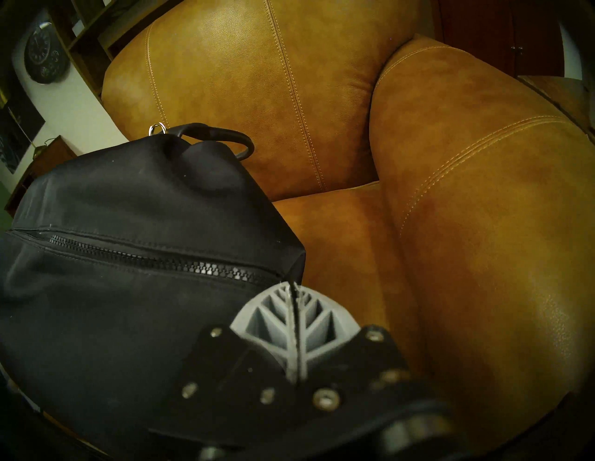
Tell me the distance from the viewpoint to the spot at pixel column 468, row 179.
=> 0.177 metres.
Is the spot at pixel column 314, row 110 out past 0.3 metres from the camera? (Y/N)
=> Y.
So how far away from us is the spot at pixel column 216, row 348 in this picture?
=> 0.068 metres.
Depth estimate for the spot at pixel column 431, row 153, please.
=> 0.225 metres.
